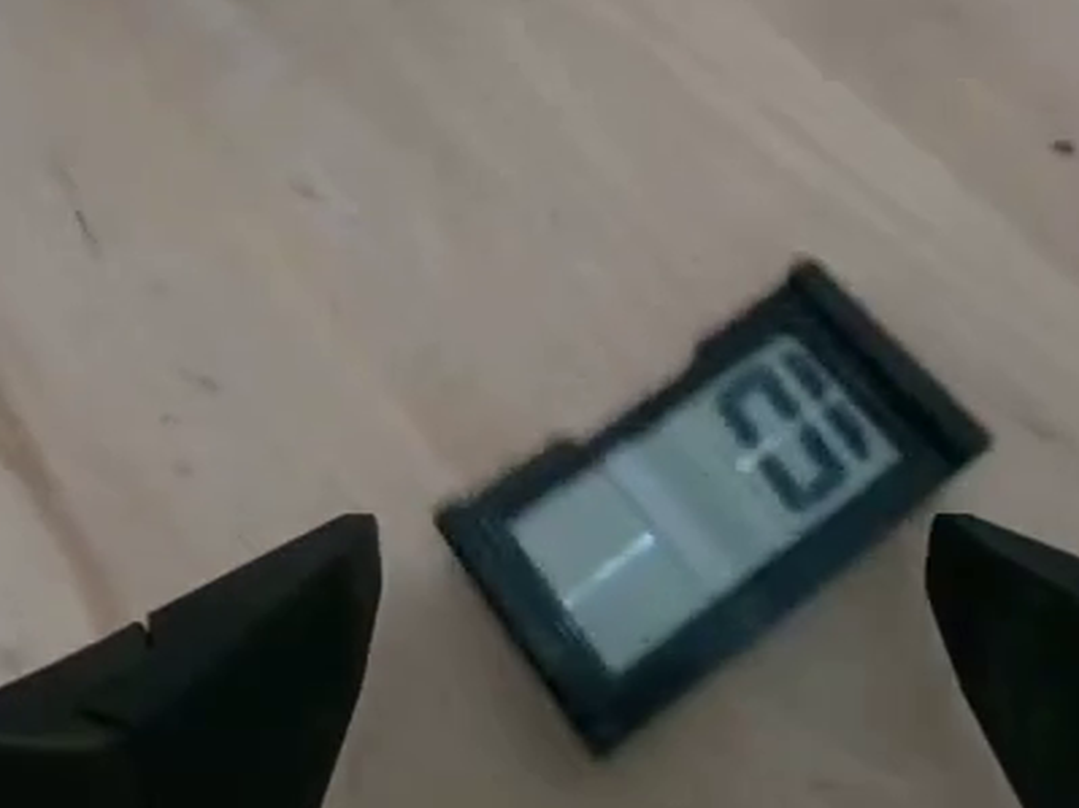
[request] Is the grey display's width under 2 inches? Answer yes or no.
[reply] yes
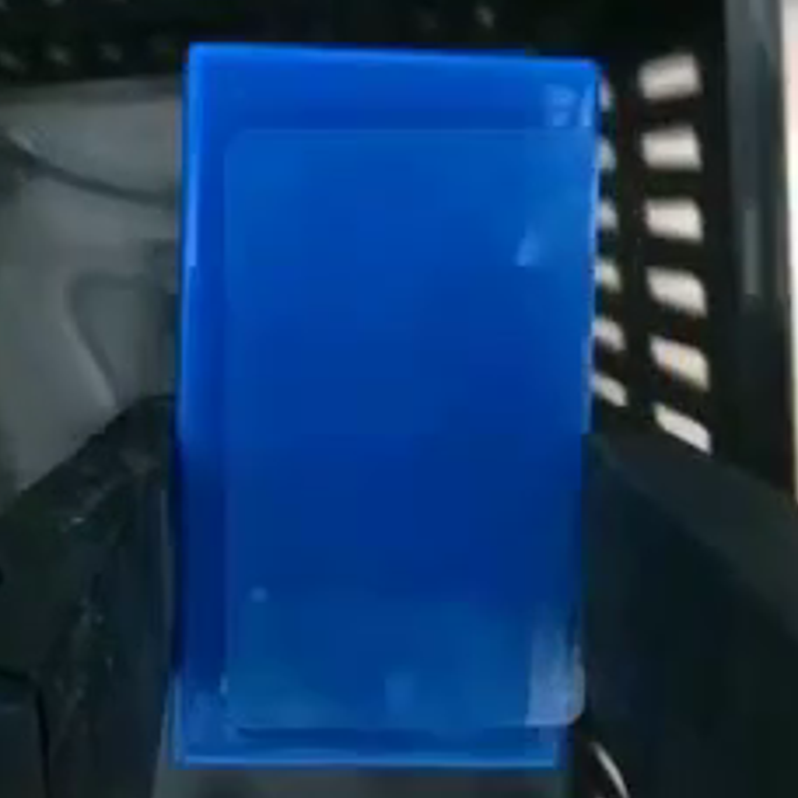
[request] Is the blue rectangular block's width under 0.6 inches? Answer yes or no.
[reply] no
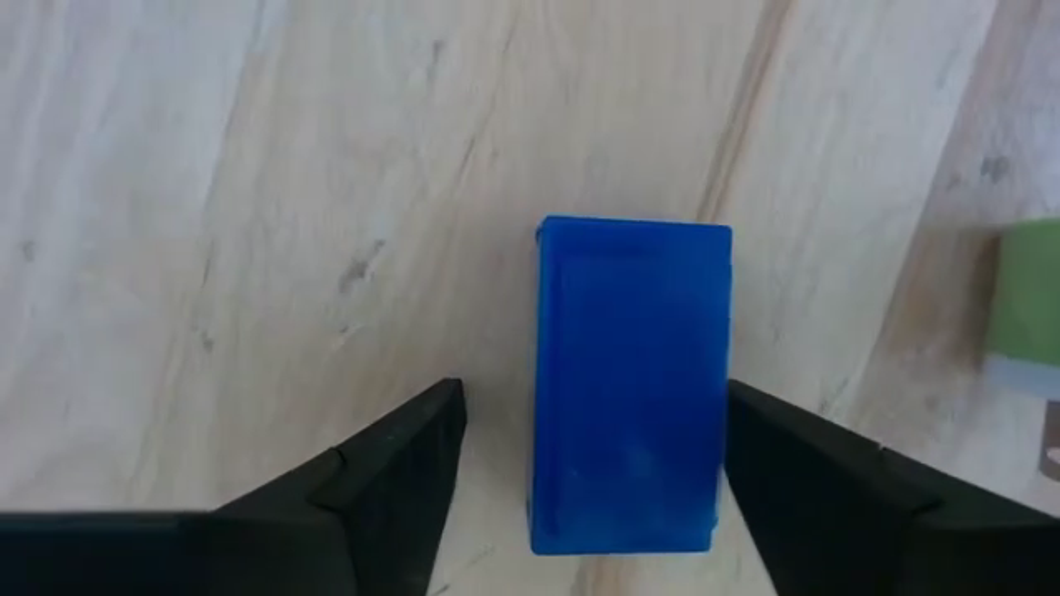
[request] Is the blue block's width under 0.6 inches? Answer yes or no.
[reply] no
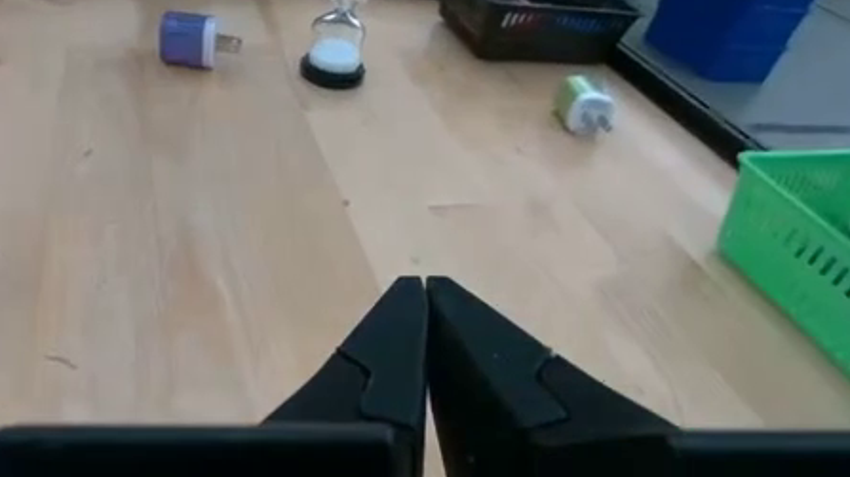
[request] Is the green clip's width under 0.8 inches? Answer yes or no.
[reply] no
